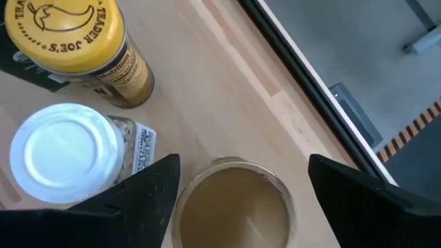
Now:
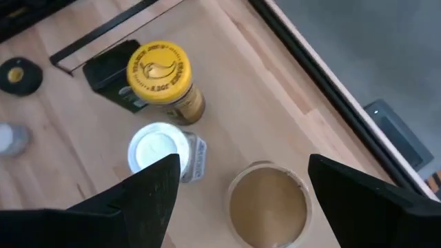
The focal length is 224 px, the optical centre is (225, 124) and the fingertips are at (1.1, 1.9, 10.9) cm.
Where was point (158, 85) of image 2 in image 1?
[63, 43]
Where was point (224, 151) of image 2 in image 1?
[181, 144]
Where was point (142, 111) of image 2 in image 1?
[64, 89]
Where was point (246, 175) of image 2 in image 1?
[210, 176]
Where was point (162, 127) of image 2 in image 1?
[70, 111]
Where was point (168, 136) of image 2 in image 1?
[81, 123]
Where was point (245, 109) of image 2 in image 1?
[206, 88]
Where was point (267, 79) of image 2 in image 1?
[231, 53]
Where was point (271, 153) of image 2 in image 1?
[238, 145]
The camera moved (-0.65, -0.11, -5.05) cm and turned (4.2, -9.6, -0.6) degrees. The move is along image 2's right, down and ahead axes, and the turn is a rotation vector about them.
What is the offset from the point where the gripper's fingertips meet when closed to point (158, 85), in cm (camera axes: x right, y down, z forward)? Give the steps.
Match in image 1: (63, 43)
Lens distortion: small
Corrected for the turn = (63, 43) rotated by (-4.2, 9.6, 0.6) degrees = (118, 67)
Shift in x = 118 - 158 = -40 px
Pixels from centre = 118 - 225 = -107 px
Depth = (focal length * move right - pixels from centre * move ahead) / shift = (224 * (-0.65) - (-107) * (-5.05)) / (-40) = (-145.6 - 540.35) / (-40) = -685.95 / (-40) = 17.1 cm
Right of the camera = (x - centre x) * depth / focal length = (158 - 225) * 17.1 / 224 = -5.1 cm
Down from the camera = (y - centre y) * depth / focal length = (85 - 124) * 17.1 / 224 = -3.0 cm
From the fingertips = (right, down, depth) - fingertips = (-5.1, -3.0, 17.1) - (1.1, 1.9, 10.9) = (-6.2, -4.9, 6.2) cm
Is that point where the fingertips would close? no
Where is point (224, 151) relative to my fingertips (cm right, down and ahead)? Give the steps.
Match in image 1: (181, 144)
Lens distortion: small
Corrected for the turn = (181, 144) rotated by (-4.2, 9.6, 0.6) degrees = (219, 160)
Shift in y = 160 - 151 = 9 px, too small to triangulate
Depth by eye ≈ 26.2 cm
Right of the camera = (x - centre x) * depth / focal length = (224 - 225) * 26.2 / 224 = -0.1 cm
Down from the camera = (y - centre y) * depth / focal length = (151 - 124) * 26.2 / 224 = 3.2 cm
From the fingertips = (right, down, depth) - fingertips = (-0.1, 3.2, 26.2) - (1.1, 1.9, 10.9) = (-1.2, 1.3, 15.3) cm
Is that point where the fingertips would close? no
